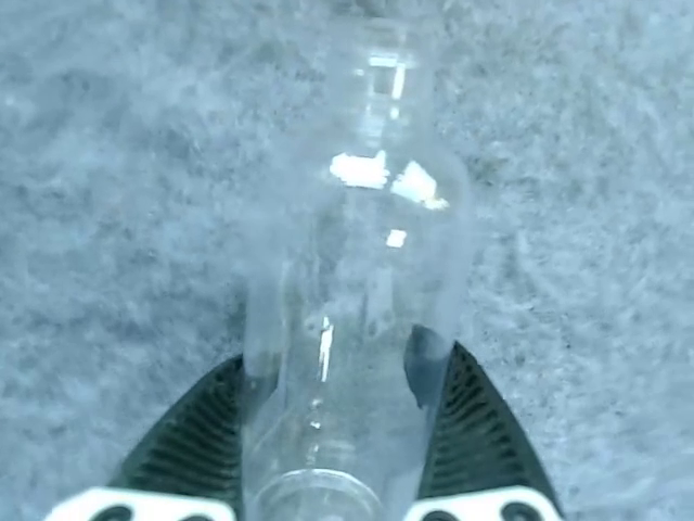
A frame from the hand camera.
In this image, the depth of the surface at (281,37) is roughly 5.6 inches.
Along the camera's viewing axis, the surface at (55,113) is 5.2 inches out.
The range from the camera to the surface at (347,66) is 5.5 inches.
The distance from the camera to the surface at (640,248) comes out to 6.0 inches.
